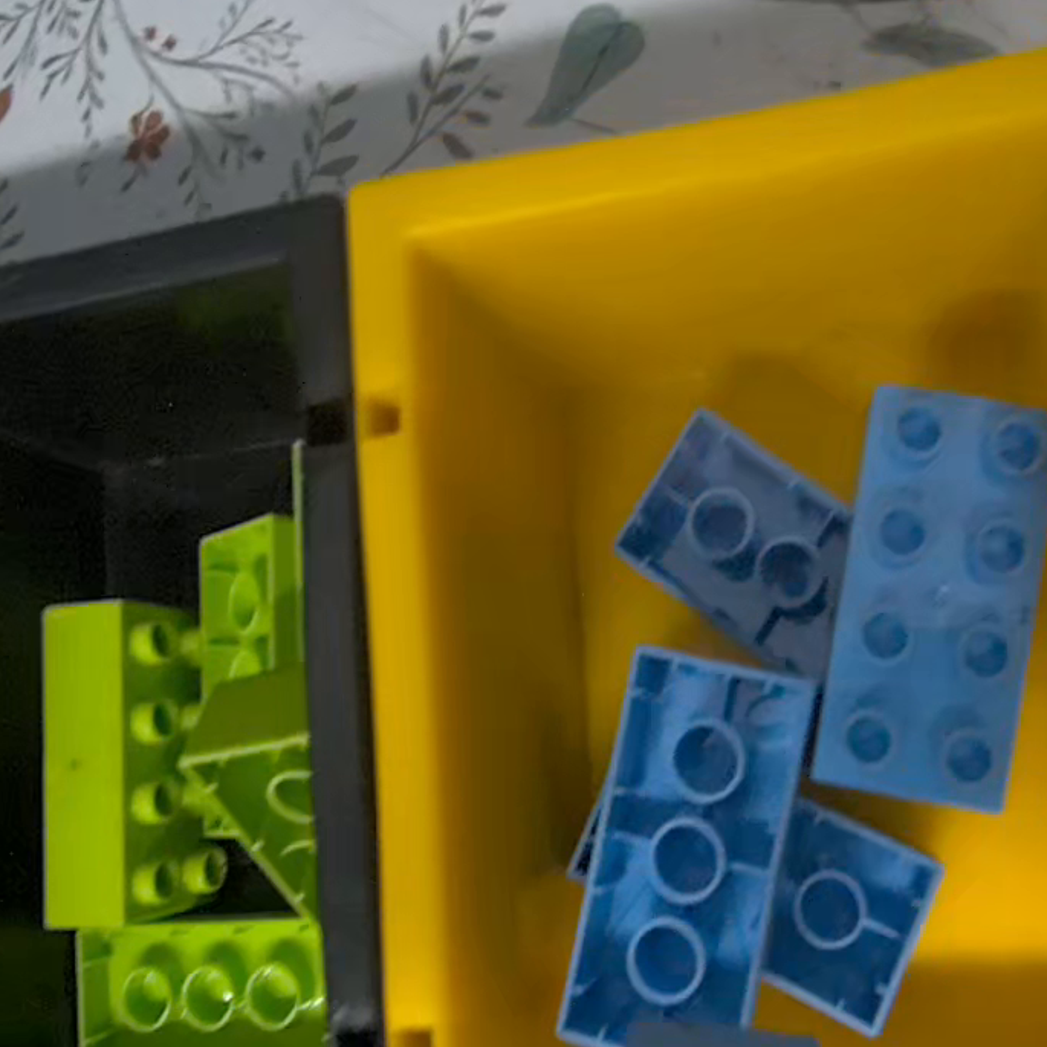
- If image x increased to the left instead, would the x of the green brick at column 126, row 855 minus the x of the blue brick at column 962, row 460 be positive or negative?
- positive
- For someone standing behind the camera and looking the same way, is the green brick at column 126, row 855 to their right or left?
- left
